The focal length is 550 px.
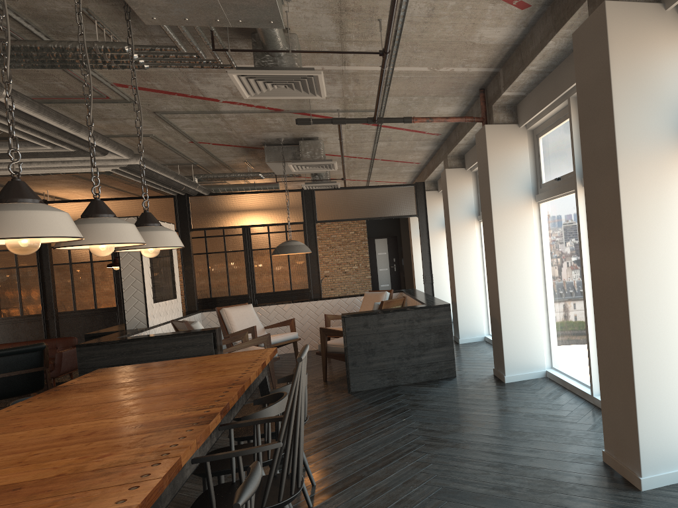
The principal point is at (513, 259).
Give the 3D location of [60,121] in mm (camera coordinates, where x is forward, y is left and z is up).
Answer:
(4497, 3703, 1129)

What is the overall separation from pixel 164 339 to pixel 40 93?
244 cm

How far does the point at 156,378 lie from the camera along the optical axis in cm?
326

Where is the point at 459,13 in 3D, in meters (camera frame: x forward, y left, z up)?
(3.96, 0.40, 1.77)

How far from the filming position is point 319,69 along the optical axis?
4.87m

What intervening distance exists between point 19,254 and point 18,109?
2940 millimetres

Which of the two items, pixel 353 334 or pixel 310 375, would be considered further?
pixel 310 375

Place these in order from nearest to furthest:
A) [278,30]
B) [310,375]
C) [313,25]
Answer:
[278,30] → [313,25] → [310,375]

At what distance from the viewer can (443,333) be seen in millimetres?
6116

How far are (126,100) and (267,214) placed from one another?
171 inches

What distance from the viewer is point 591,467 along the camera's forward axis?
3.37m

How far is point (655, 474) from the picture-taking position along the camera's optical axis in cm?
304

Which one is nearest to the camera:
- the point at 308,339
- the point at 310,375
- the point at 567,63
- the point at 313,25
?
the point at 313,25

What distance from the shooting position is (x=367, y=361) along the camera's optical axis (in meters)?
5.89

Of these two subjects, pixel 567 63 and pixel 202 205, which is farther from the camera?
pixel 202 205

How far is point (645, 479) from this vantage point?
3008mm

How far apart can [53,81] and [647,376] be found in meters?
5.31

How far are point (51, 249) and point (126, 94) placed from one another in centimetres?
533

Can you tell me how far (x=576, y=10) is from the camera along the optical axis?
3.56 metres

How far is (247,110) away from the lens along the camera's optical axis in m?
5.91

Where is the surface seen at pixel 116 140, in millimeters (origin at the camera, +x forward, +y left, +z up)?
(6718, 4853, 1453)

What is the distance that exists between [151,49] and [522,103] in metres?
3.16

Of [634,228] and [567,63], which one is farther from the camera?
[567,63]
